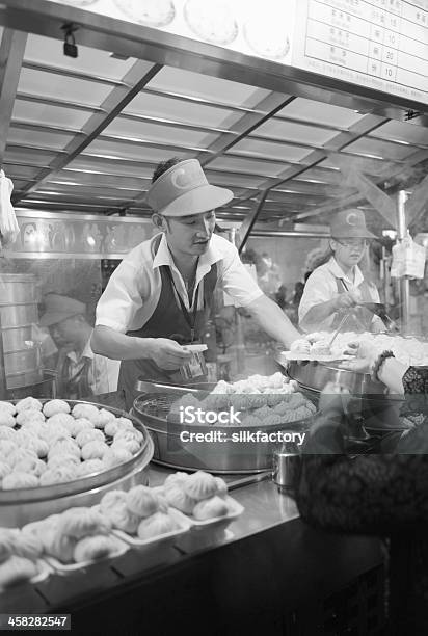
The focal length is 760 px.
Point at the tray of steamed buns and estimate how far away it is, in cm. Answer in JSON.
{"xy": [201, 499], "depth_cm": 171.0}
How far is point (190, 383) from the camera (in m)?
2.186
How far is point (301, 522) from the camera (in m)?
1.797
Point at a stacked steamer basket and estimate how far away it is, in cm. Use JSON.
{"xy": [218, 435], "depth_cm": 197.0}
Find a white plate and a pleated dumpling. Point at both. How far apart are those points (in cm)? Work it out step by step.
White plate: at (86, 563), depth ~ 153.4 cm
Pleated dumpling: at (83, 523), depth ~ 157.2 cm
Gap in the image plane ~ 7.2 cm
Depth gap = 157.2 - 153.4 = 3.8 cm
Straight-line distance = sqrt(gap in the image plane**2 + depth gap**2) = sqrt(7.2**2 + 3.8**2) = 8.1 cm
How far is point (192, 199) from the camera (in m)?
2.133
